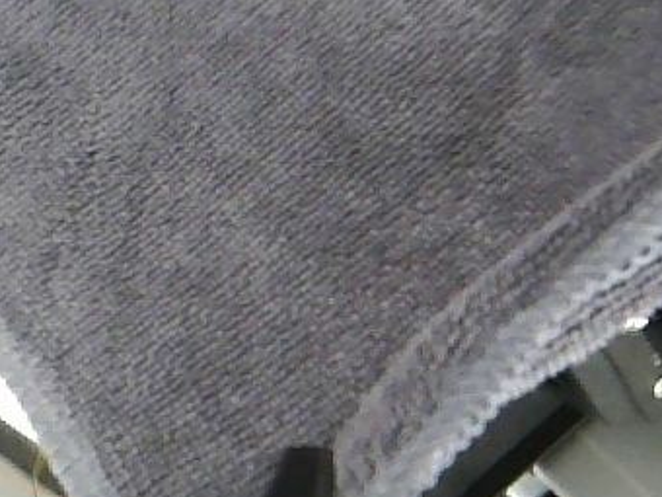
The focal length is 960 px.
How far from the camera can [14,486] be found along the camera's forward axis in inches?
38.52

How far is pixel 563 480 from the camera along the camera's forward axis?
38.3cm

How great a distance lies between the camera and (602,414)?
0.30 metres

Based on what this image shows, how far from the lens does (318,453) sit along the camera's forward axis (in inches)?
4.48

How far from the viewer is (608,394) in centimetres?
29.6

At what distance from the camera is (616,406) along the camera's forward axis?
30.0cm

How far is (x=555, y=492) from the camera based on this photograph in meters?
0.38
